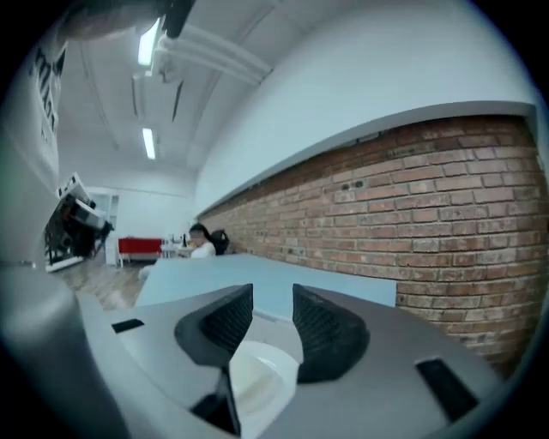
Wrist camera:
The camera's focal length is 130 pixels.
Q1. If I'm looking through this camera, how far away is the spot at (196, 120) (m)? Number only.
A1. 1.847

Q2. depth of the spot at (179, 225)
(in m) Number only.
A2. 3.180

Q3. What is the range offset of the spot at (259, 268) behind the spot at (387, 255) (m)? Number only.
A3. 0.290

Q4. What is the depth value of the spot at (238, 239) (m)? Number only.
A4. 1.465

Q5. How far away from the viewer does the spot at (380, 235) sit (m)? Number only.
A5. 0.480

Q6. How far is the spot at (387, 255) from the spot at (196, 120) (m)? Number only.
A6. 3.160

